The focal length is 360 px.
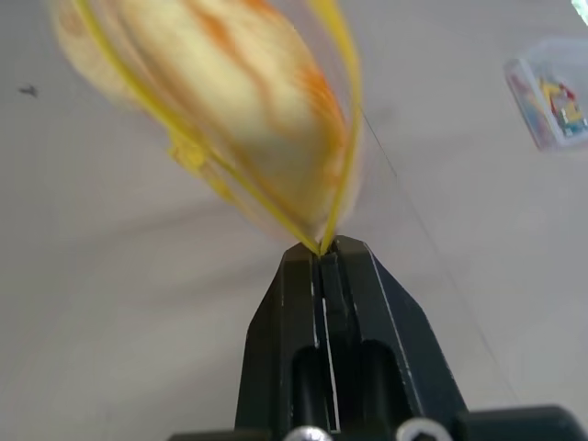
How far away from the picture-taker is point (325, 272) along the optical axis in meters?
0.08

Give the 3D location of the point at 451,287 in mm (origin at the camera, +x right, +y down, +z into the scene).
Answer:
(115, 48, 259)

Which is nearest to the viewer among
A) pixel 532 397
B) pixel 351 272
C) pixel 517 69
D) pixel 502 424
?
pixel 502 424

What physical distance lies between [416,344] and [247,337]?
30mm

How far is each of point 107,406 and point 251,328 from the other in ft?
0.44

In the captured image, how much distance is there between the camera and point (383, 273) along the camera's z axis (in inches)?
2.94

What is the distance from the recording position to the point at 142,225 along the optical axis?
7.52 inches

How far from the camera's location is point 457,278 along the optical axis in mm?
264

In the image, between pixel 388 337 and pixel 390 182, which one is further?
pixel 390 182

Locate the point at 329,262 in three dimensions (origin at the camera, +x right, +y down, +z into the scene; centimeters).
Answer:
(0.9, 0.9, 8.1)

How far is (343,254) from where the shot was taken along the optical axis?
7.9 cm

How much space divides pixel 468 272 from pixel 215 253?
0.619 ft

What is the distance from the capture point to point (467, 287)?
0.26 m

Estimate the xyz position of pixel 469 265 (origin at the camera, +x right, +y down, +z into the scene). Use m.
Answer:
(0.134, 0.034, 0.271)

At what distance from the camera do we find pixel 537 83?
363mm

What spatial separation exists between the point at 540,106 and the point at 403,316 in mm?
381

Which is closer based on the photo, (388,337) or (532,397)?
(388,337)

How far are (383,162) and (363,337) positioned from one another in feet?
0.75

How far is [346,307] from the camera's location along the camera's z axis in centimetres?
7.0

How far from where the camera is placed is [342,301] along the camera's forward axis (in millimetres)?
72

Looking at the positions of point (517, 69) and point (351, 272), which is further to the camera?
point (517, 69)

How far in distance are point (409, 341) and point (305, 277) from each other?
0.02 m

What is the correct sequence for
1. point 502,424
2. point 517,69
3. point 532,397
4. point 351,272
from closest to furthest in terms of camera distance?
point 502,424, point 351,272, point 532,397, point 517,69
